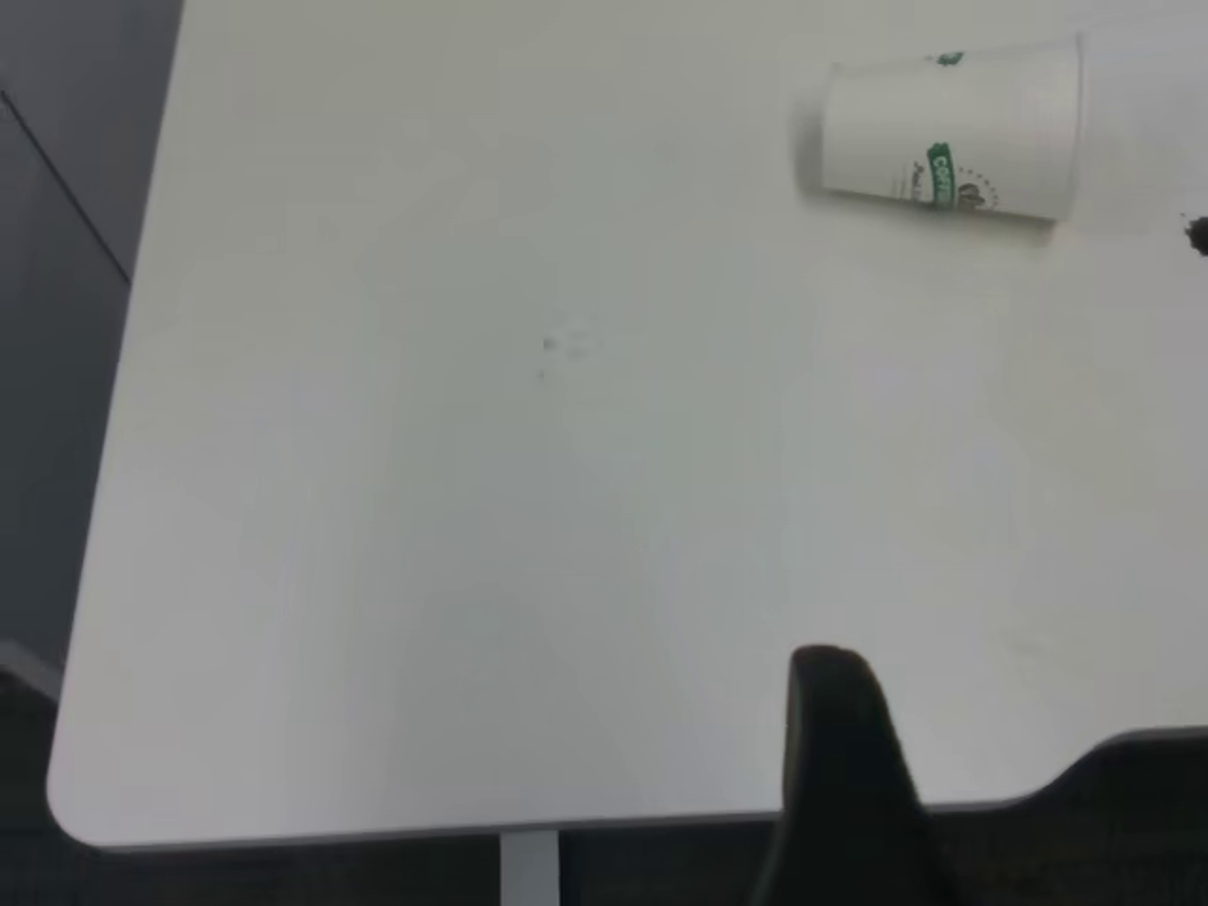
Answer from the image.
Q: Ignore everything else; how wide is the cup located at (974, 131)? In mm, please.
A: 73 mm.
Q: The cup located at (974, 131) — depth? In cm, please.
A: 55.5 cm.
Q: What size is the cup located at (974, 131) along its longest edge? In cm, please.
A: 11.8 cm.
